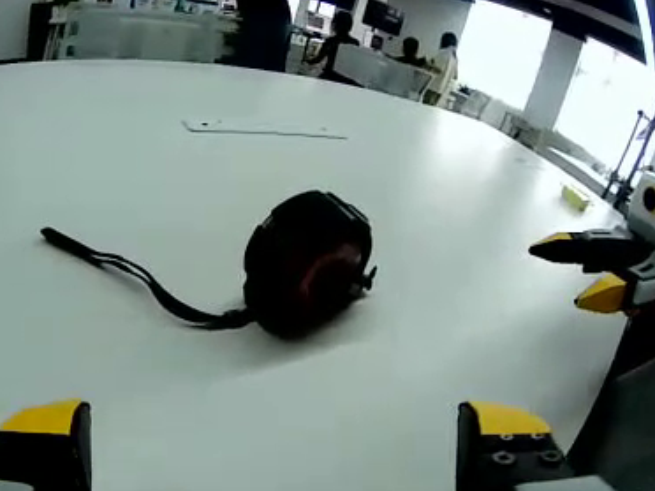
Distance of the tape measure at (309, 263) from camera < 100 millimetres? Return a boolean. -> False
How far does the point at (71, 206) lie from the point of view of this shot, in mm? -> 275 millimetres.
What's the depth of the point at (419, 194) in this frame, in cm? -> 55.1 centimetres.
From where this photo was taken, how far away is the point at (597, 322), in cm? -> 40.5 centimetres.
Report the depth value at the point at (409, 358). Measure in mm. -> 262 millimetres.
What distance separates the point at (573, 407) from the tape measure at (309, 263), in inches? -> 10.9 inches.
